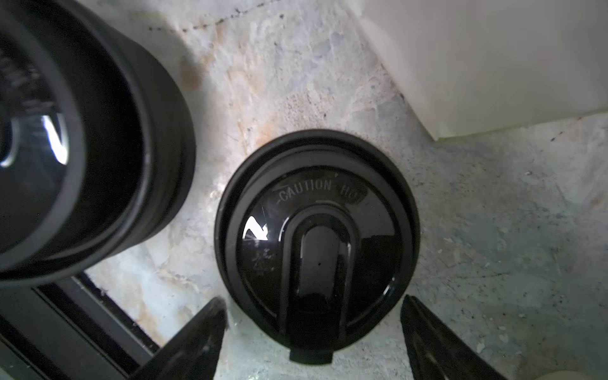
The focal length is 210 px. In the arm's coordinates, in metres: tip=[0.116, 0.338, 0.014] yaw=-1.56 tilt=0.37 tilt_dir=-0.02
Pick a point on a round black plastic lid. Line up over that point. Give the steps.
Round black plastic lid: pixel (316, 243)
Where the gripper would land: (310, 309)
Error right in the image ~ 0.001 m
Error up in the image ~ 0.031 m
Image right, in the arm's axes = (cos(yaw), sin(yaw)) = (cos(-1.56), sin(-1.56)) = (0.011, -1.000)
Image up, in the arm's axes = (-sin(yaw), cos(yaw)) = (1.000, 0.011)
Move = error right * image right + error up * image up = 0.001 * (0.011, -1.000) + 0.031 * (1.000, 0.011) = (0.031, -0.001) m
Target = tip + move = (0.116, 0.338) + (0.031, -0.001) = (0.147, 0.337) m
Length of the move = sqrt(0.031**2 + (-0.001)**2) = 0.031 m
Lined up already (within 0.02 m)? 0.031 >= 0.02, so no
